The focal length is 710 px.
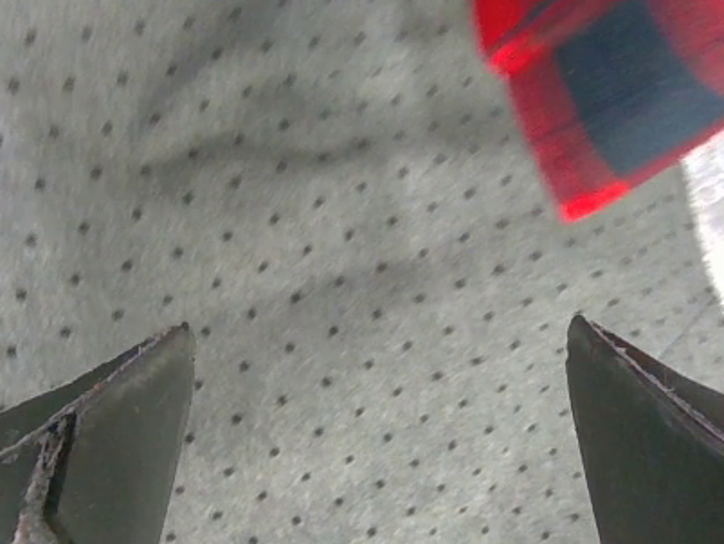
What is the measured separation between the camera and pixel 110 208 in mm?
299

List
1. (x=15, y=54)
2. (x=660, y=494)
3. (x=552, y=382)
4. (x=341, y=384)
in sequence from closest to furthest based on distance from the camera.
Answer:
(x=660, y=494), (x=15, y=54), (x=341, y=384), (x=552, y=382)

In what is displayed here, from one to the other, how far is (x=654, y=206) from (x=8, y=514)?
38.9cm

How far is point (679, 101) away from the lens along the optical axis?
6.70 inches

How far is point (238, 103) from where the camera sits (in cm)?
31.7

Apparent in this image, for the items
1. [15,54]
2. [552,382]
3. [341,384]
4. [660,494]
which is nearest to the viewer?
[660,494]

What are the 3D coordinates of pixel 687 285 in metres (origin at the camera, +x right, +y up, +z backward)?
(0.192, -0.008, -0.409)

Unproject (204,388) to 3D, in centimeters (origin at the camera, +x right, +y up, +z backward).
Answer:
(-6.8, -5.0, -31.0)

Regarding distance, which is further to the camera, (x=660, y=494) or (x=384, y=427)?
(x=384, y=427)

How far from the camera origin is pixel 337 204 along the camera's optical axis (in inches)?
12.62

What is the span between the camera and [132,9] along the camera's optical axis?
0.987 ft

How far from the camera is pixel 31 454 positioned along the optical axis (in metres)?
0.09

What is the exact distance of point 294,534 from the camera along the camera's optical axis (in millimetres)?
331

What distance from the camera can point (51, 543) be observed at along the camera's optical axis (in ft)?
0.30

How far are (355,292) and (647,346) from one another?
17.3 centimetres

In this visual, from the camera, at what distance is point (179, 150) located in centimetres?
30.9

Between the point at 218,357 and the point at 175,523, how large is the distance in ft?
0.24

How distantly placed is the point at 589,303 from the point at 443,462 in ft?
0.37

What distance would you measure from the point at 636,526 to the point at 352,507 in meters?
0.25

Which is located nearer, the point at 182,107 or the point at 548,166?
the point at 548,166

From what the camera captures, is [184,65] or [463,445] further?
[463,445]

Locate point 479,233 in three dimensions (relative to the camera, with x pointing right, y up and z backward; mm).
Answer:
(57, 19, -342)

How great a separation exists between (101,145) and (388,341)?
153 mm
